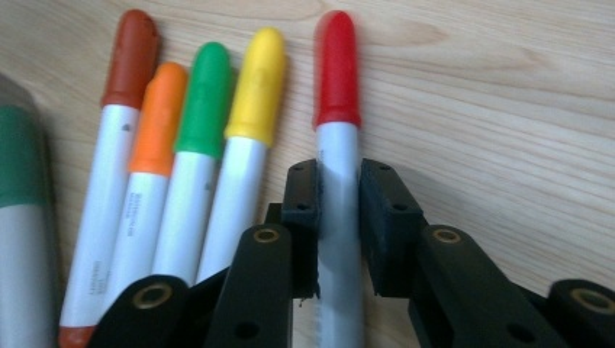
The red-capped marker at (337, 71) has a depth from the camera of 11 cm.
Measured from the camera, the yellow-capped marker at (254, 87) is 11 cm away.
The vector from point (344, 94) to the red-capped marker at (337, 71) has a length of 1 cm.
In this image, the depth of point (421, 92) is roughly 12 cm.
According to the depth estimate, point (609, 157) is 10 cm from the camera.
